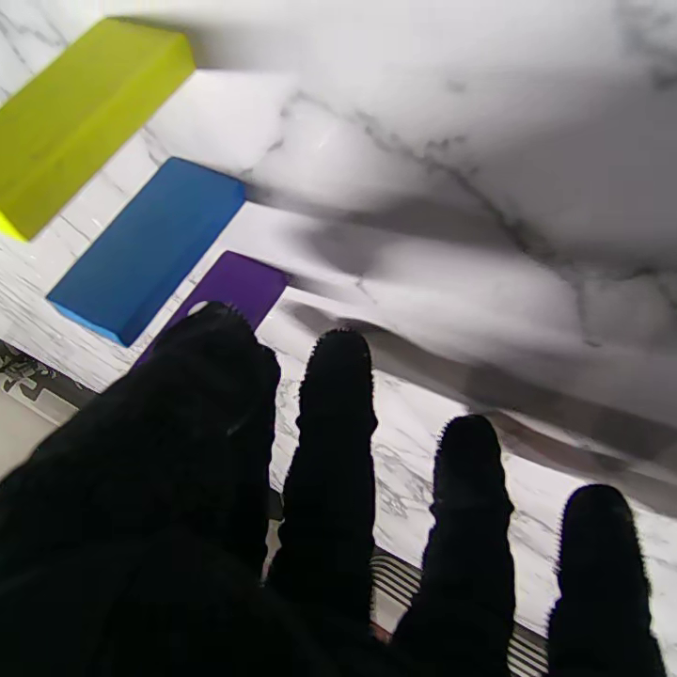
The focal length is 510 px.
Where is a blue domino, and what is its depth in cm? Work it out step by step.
Pixel: (116, 288)
Edges: (84, 325), (217, 173)
Size in pixels = √((217 − 84)² + (325 − 173)²) = 202 px
Real size ≈ 4.3 cm
Distance from the camera = focal length × real size / size in pixels = 510 × 4.3 / 202 = 10.9 cm
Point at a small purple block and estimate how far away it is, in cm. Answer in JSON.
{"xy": [241, 283], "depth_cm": 13.2}
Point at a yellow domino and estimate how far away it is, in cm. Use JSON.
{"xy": [10, 175], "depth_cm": 7.8}
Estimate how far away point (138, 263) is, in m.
0.109
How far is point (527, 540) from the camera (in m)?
0.218
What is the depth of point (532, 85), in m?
0.063
